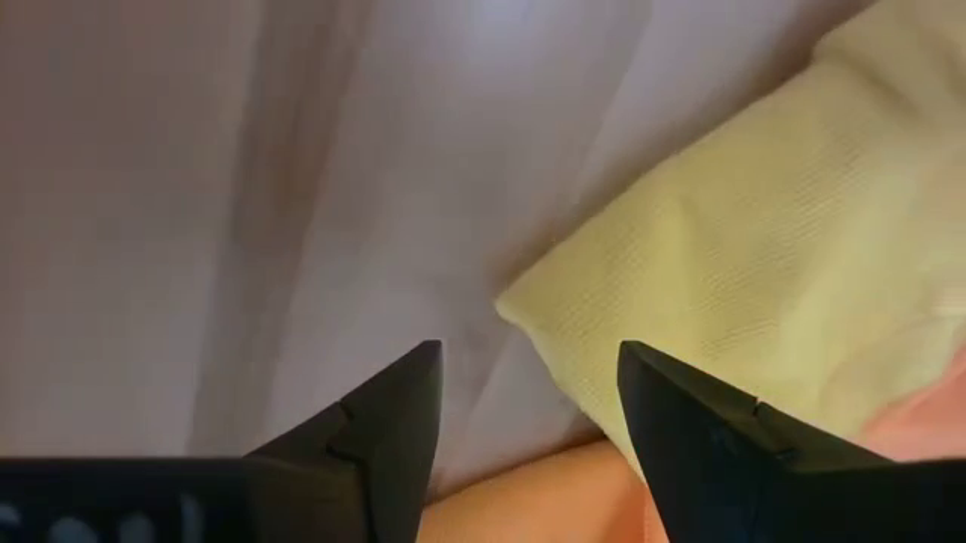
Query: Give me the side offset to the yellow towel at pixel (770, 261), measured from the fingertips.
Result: right by 7.6 cm
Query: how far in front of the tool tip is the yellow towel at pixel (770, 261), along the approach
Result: 4.5 cm
